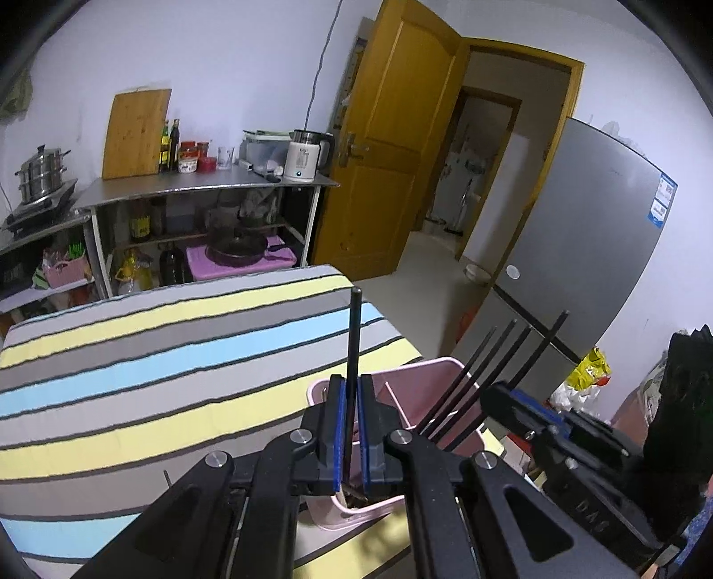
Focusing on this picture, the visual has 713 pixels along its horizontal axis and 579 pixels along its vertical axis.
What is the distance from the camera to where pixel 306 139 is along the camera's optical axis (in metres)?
1.001

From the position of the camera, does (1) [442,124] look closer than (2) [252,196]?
No

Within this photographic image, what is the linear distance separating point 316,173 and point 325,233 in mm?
354

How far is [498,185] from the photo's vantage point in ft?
7.579

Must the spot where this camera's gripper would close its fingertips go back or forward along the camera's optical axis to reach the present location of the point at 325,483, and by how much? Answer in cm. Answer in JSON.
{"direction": "back", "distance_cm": 6.5}

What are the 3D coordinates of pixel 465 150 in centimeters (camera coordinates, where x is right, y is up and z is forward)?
(152.3, 218.0, 302.7)

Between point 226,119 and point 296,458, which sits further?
point 226,119

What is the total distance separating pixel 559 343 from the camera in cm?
80.6

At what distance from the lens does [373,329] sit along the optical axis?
469 millimetres

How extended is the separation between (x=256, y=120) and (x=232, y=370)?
1.419 meters

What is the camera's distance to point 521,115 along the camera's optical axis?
179.1 cm

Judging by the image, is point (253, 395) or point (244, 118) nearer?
point (253, 395)

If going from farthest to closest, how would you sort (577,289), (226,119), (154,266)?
(154,266) → (226,119) → (577,289)

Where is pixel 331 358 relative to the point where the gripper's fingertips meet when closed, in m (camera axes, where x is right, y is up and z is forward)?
(-0.030, -0.034, 0.267)

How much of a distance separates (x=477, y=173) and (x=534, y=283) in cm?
325.8

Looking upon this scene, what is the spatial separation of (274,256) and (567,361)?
1378 millimetres

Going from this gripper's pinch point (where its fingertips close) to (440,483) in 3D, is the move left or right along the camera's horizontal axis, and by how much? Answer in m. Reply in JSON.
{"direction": "right", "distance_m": 0.023}

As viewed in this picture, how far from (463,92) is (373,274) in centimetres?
254.5

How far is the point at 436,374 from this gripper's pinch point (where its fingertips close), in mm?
147

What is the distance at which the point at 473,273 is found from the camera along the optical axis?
101.18 inches

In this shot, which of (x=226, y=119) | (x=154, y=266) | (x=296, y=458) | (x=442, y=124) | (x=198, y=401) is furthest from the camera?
(x=442, y=124)

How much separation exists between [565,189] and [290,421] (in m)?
1.047

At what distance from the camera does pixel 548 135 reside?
5.477ft

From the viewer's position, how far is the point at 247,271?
118.3 cm

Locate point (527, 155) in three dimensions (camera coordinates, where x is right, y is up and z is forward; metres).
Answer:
(1.695, 1.512, 1.935)

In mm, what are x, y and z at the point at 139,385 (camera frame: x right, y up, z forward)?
(-273, -94, 262)

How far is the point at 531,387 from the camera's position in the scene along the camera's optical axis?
914 mm
